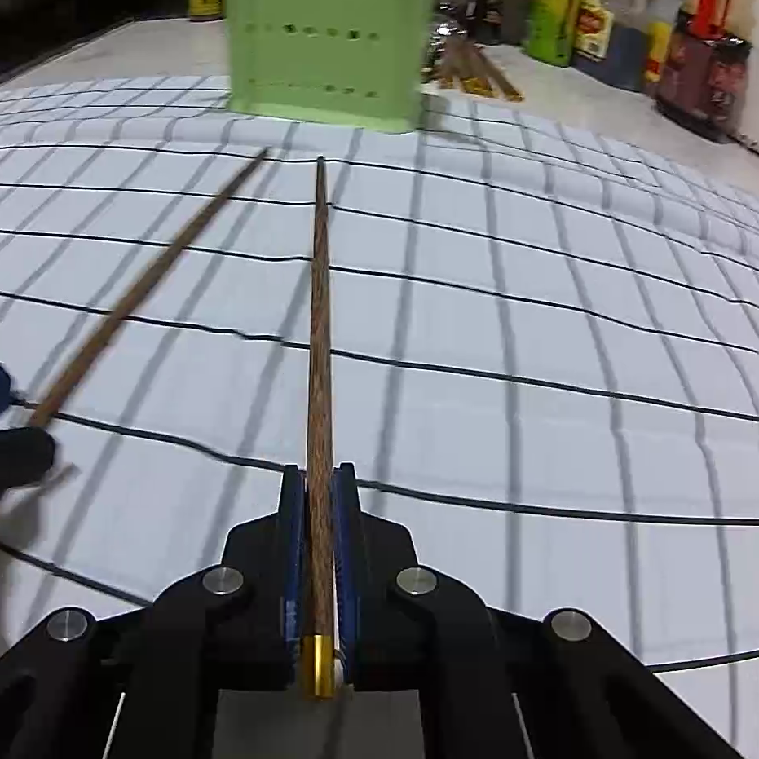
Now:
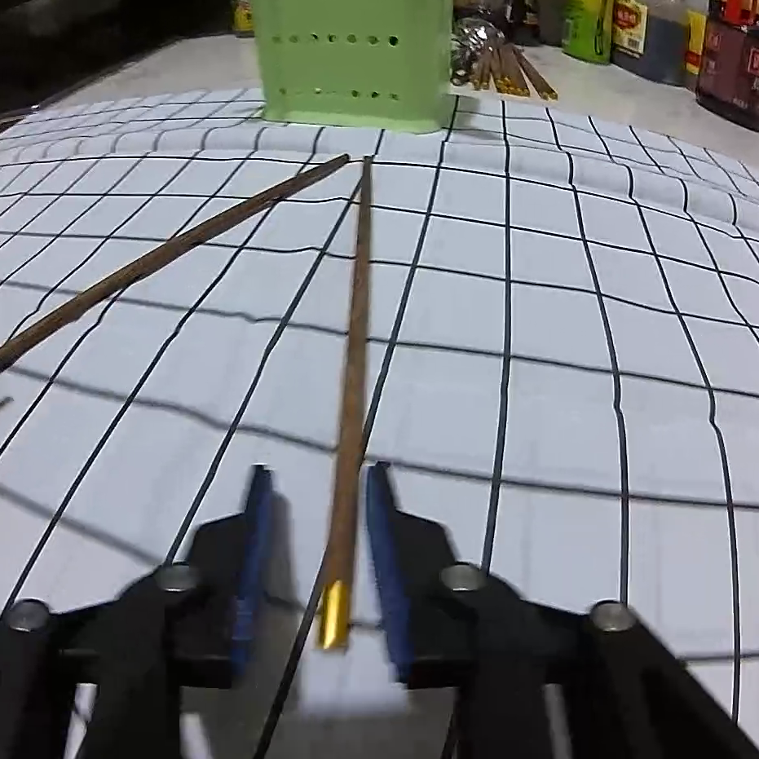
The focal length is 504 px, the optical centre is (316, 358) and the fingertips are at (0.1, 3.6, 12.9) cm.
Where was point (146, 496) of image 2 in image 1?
[154, 543]
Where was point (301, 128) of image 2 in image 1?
[271, 122]
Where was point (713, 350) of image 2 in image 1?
[694, 369]
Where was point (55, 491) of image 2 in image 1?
[44, 539]
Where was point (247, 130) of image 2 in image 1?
[214, 121]
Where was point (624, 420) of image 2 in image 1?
[619, 441]
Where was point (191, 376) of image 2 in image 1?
[189, 402]
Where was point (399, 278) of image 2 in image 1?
[391, 291]
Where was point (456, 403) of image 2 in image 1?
[455, 427]
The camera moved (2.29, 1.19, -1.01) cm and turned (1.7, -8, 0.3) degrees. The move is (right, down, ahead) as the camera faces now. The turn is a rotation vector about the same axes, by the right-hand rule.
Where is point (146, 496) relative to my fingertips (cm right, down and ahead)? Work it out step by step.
In image 1: (154, 543)
Lens distortion: significant, but it mostly cancels in the depth
Without the rotation = (154, 543) rotated by (-1.7, 8, -0.3) degrees = (228, 554)
Parallax in x = 228 - 146 = 82 px
Pixels from centre = 228 - 316 = -88 px
Depth = (focal length * move right - pixels from centre * move ahead) / parallax = (504 * 2.29 - (-88) * (-1.01)) / 82 = (1154.16 - 88.88) / 82 = 1065.28 / 82 = 13.0 cm
Right of the camera ~ -4.7 cm
Down from the camera ~ 3.8 cm
From the fingertips = (right, down, depth) - fingertips = (-4.7, 3.8, 13.0) - (0.1, 3.6, 12.9) = (-4.8, 0.2, 0.1) cm
Between the fingers? maybe
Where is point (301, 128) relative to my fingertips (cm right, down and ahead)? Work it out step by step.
In image 1: (271, 122)
Lens distortion: significant, but it mostly cancels in the depth
Without the rotation = (271, 122) rotated by (-1.7, 8, -0.3) degrees = (340, 141)
Parallax in x = 340 - 301 = 39 px
Pixels from centre = 340 - 316 = 24 px
Depth = (focal length * move right - pixels from centre * move ahead) / parallax = (504 * 2.29 - 24 * (-1.01)) / 39 = (1154.16 - (-24.24)) / 39 = 1178.4 / 39 = 30.2 cm
Right of the camera ~ -1.0 cm
Down from the camera ~ -14.9 cm
From the fingertips = (right, down, depth) - fingertips = (-1.0, -14.9, 30.2) - (0.1, 3.6, 12.9) = (-1.1, -18.5, 17.3) cm
Between the fingers? no
